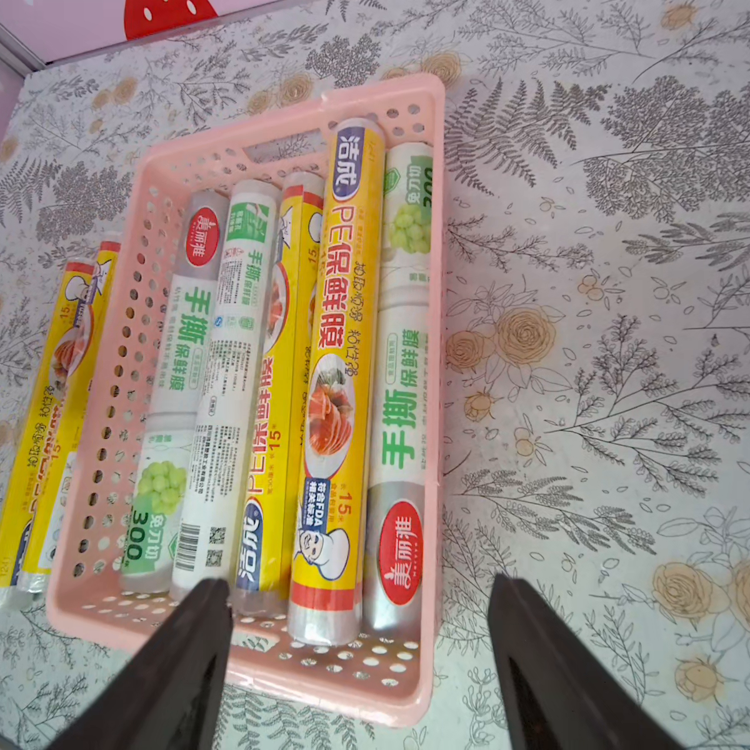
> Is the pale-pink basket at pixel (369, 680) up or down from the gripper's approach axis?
For pointing at the pale-pink basket at pixel (369, 680), the required vertical shift in the end effector's frame is down.
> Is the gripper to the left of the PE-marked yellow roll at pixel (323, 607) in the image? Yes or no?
No.
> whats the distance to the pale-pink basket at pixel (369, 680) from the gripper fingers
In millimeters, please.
About 140 millimeters straight-line.
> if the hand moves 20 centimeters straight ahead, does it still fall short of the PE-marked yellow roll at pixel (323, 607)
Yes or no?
No.
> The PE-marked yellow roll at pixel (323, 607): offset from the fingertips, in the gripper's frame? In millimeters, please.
Move 18 millimeters left, 117 millimeters down and 84 millimeters forward.
